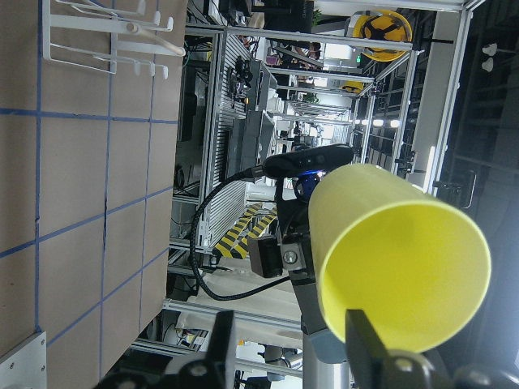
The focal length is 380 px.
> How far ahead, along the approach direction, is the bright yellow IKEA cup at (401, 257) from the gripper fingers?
Approximately 56 millimeters.
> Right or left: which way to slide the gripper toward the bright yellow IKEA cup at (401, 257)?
Right.
